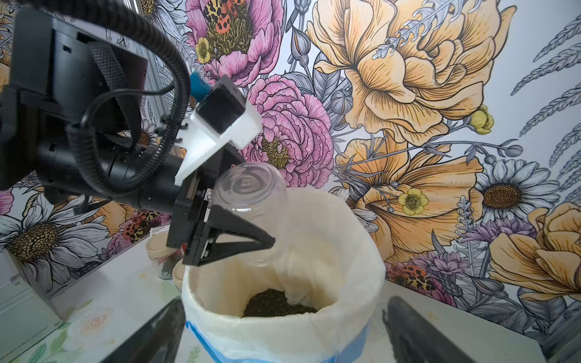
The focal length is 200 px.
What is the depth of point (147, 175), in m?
0.178
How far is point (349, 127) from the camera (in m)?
0.475
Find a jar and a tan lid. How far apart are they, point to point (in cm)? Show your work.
Jar: at (249, 191), depth ≈ 22.7 cm
Tan lid: at (156, 247), depth ≈ 54.9 cm
Gap in the image plane ≈ 34.0 cm
Depth gap = 54.9 - 22.7 = 32.2 cm
Total distance = √(gap in the image plane² + depth gap²) = √(34.0² + 32.2²) = 46.8 cm
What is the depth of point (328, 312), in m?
0.208
